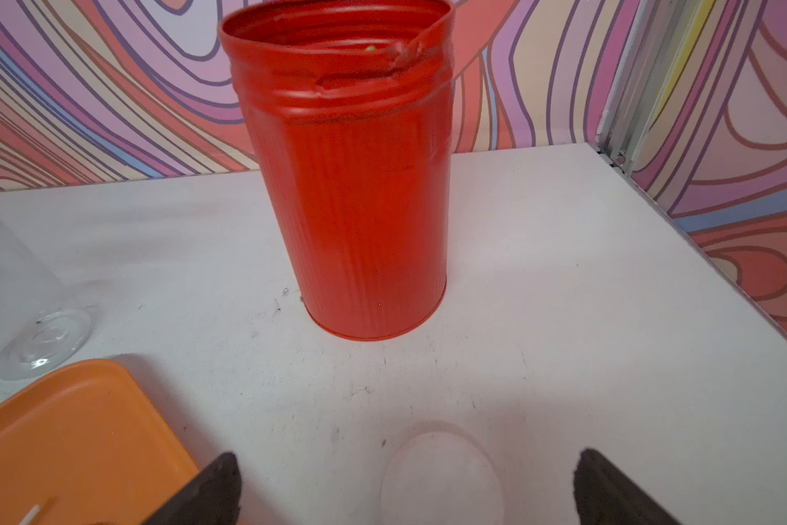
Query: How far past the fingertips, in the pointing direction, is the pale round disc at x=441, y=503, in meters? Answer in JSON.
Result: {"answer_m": 0.029}
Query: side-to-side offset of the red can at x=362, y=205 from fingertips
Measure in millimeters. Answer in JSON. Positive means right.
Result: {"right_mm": -24}
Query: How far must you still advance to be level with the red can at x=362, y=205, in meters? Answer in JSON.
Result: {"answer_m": 0.092}
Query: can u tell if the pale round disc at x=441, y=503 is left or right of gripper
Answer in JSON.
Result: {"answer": "right"}
